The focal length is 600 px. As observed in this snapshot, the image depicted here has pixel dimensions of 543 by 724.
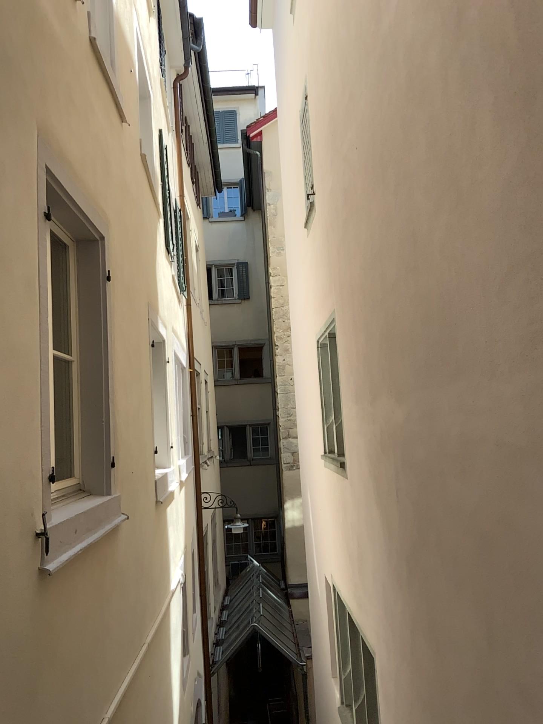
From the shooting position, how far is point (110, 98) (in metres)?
3.96

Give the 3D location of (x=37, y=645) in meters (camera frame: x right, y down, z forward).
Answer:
(-0.85, 1.03, 2.18)

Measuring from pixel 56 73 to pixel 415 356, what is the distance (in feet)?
6.95

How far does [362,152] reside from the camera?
3775 mm

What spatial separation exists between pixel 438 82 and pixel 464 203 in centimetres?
54

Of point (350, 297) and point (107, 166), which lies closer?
point (107, 166)

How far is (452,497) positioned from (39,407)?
1685mm

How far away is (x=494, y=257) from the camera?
1.90 meters

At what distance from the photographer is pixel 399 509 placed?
3.38m

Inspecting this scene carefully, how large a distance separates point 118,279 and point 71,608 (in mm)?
2098

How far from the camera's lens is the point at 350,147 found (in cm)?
417

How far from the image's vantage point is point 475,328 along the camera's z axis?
83.4 inches

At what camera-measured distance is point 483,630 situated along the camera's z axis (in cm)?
216

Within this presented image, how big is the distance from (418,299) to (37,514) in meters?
1.85

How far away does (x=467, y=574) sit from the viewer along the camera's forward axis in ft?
7.62

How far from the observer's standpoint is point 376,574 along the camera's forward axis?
403cm

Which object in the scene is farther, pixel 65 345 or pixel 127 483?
pixel 127 483

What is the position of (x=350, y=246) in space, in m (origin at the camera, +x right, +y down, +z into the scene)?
(0.56, -0.82, 4.34)

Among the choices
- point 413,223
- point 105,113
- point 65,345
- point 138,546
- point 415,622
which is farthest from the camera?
point 138,546

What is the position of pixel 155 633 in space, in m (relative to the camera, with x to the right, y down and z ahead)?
(-0.88, 2.05, 4.52)

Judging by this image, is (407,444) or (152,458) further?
(152,458)

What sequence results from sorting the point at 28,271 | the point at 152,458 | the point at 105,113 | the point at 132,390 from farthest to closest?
the point at 152,458 → the point at 132,390 → the point at 105,113 → the point at 28,271

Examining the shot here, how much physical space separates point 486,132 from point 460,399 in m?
0.96
